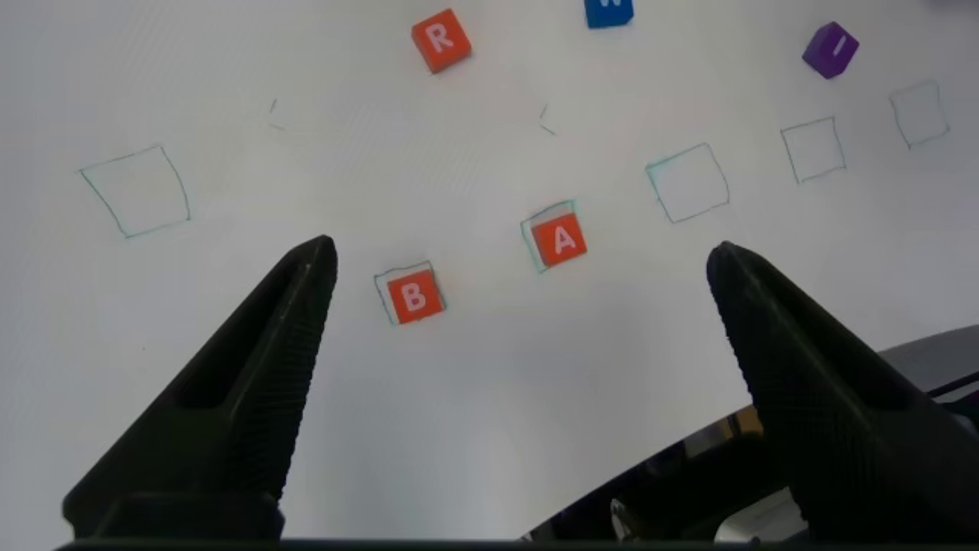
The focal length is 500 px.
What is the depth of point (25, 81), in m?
0.30
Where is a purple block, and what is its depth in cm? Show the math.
Pixel: (831, 51)
Edge pixels: (814, 37), (846, 63)
Size in the image = √((846 - 814)² + (63 - 37)²) = 41 px
Actual size ≈ 3.3 cm
Depth = focal length × actual size / size in the image = 500 × 3.3 / 41 = 40.2 cm
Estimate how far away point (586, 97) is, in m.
0.36
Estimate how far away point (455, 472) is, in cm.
35.1
